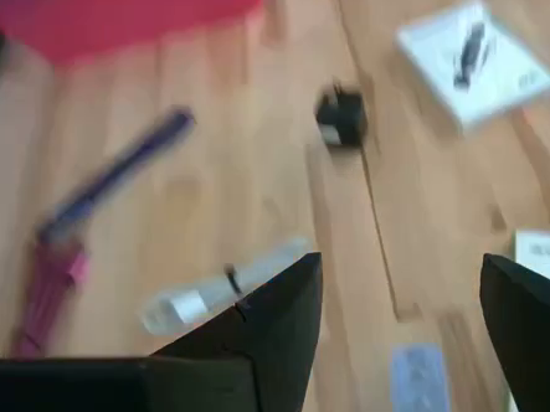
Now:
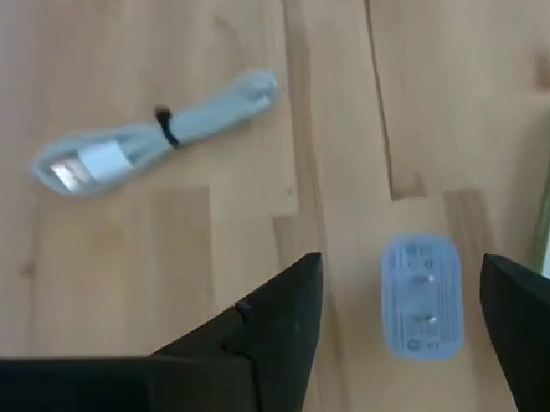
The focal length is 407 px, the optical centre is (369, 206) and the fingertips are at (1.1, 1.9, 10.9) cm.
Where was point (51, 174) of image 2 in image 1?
[152, 318]
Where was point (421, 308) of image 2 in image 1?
[420, 397]
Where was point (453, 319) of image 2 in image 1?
[443, 405]
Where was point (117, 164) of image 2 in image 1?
[198, 310]
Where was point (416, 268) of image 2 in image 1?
[413, 368]
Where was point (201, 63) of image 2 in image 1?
[254, 232]
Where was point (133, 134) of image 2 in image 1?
[208, 286]
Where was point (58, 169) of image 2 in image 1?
[157, 314]
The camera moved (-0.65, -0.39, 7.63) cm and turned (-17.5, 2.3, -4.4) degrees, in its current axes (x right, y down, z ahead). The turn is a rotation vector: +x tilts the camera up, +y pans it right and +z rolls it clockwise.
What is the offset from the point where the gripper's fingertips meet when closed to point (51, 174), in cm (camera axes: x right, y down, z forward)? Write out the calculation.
Same point in image 1: (152, 318)
Lens distortion: small
Corrected for the turn = (152, 318) rotated by (17.5, -2.3, 4.4) degrees = (134, 175)
Parallax in x = 134 - 51 = 83 px
Pixels from centre = 134 - 369 = -235 px
Depth = (focal length × move right - pixels from centre × move ahead) / parallax = (407 × (-0.65) - (-235) × 7.63) / 83 = (-264.55 - (-1793.05)) / 83 = 1528.5 / 83 = 18.4 cm
Right of the camera ≈ -14.6 cm
Down from the camera ≈ -1.5 cm
From the fingertips = (right, down, depth) - fingertips = (-14.6, -1.5, 18.4) - (1.1, 1.9, 10.9) = (-15.7, -3.4, 7.5) cm
Between the fingers? no
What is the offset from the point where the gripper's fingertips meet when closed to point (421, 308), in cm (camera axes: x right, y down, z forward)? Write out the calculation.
Same point in image 1: (420, 397)
Lens distortion: small
Corrected for the turn = (420, 397) rotated by (17.5, -2.3, 4.4) degrees = (391, 263)
Parallax in y = 263 - 308 = -45 px
Pixels from centre = 263 - 206 = 57 px
Depth = (focal length × move down - pixels from centre × move ahead) / parallax = (407 × (-0.39) - 57 × 7.63) / (-45) = (-158.73 - 434.91) / (-45) = -593.64 / (-45) = 13.2 cm
Right of the camera = (x - centre x) × depth / focal length = (421 - 369) × 13.2 / 407 = 1.7 cm
Down from the camera = (y - centre y) × depth / focal length = (308 - 206) × 13.2 / 407 = 3.3 cm
From the fingertips = (right, down, depth) - fingertips = (1.7, 3.3, 13.2) - (1.1, 1.9, 10.9) = (0.6, 1.4, 2.3) cm
Between the fingers? no
